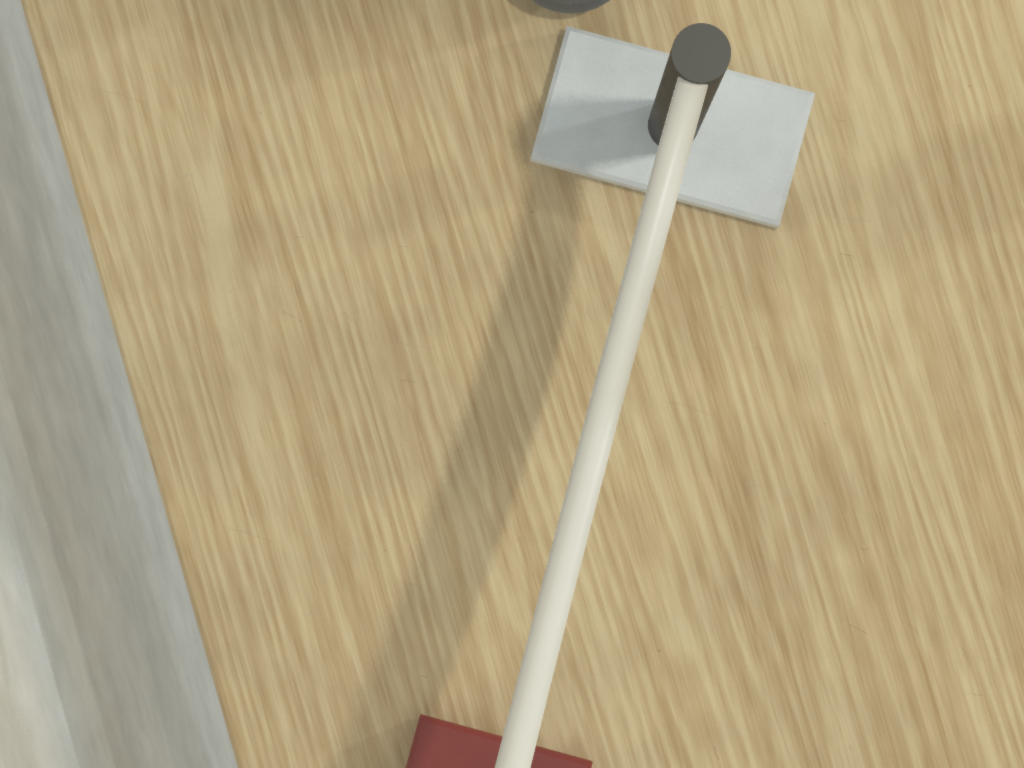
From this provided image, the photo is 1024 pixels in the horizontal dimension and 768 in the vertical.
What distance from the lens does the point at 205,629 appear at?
4.773ft

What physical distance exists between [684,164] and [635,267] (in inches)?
1.72

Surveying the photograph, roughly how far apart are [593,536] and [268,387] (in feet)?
0.511

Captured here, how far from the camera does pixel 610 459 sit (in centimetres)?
145.8

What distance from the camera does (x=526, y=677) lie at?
3.757 ft

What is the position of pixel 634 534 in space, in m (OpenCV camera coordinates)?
(0.053, 0.065, 1.457)

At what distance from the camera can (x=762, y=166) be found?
144.9 cm

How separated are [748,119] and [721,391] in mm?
119

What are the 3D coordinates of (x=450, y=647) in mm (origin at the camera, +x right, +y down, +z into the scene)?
(-27, 114, 1454)

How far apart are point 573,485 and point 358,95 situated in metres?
0.322

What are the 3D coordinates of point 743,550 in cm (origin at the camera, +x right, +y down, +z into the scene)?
(10.1, 7.2, 145.6)

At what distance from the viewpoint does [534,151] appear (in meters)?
1.451

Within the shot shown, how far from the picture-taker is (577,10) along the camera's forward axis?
143.5 cm

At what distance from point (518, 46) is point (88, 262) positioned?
28.73 inches

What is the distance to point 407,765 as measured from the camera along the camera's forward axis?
4.719 feet

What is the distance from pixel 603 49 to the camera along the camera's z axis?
4.763ft

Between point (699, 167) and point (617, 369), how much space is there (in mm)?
245

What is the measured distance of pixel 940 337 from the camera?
146.1 cm
